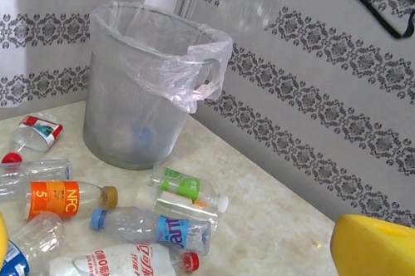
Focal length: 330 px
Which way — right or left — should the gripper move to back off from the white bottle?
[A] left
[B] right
B

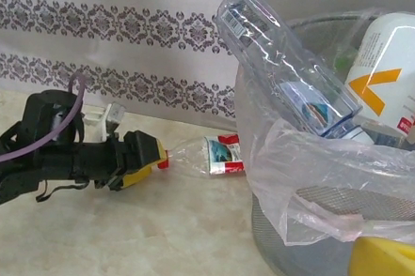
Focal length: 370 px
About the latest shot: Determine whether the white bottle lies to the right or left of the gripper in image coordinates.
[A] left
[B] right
B

